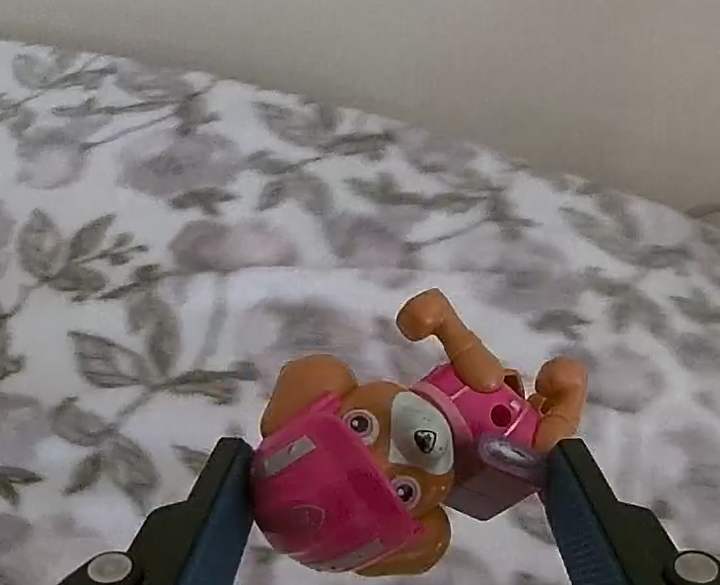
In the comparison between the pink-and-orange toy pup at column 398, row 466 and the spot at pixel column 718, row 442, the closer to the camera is the pink-and-orange toy pup at column 398, row 466.
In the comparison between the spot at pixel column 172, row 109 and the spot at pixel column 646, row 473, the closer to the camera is the spot at pixel column 646, row 473.
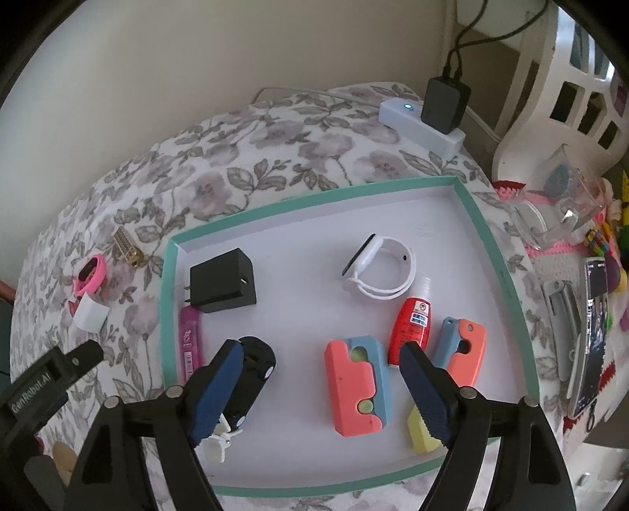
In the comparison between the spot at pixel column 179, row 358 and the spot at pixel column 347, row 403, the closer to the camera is the spot at pixel column 347, row 403.
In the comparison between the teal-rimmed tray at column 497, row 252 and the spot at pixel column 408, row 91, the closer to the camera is the teal-rimmed tray at column 497, row 252.
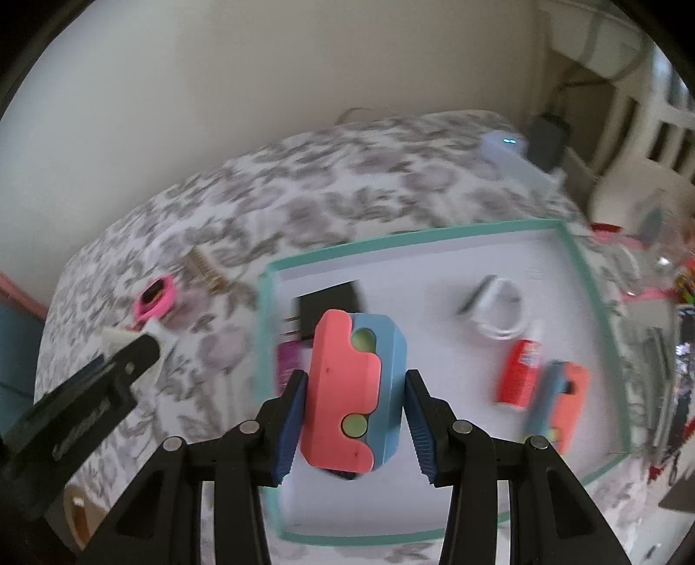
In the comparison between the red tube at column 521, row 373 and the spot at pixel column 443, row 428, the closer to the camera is the spot at pixel column 443, row 428.
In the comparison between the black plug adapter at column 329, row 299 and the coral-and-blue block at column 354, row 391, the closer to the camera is the coral-and-blue block.
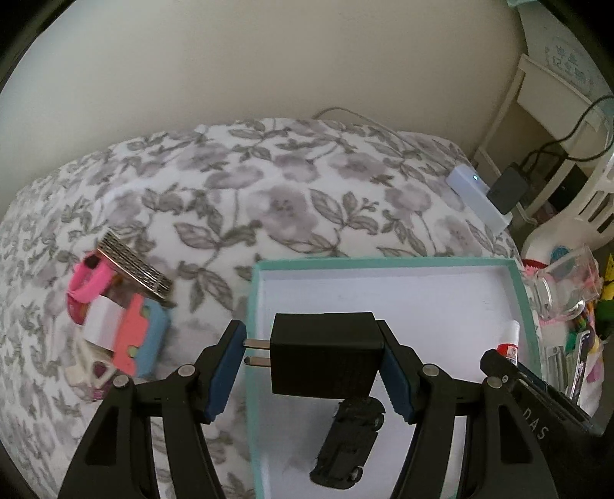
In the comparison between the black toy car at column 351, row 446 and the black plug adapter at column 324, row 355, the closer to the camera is the black plug adapter.
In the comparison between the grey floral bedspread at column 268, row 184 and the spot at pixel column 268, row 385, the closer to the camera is the spot at pixel column 268, row 385.
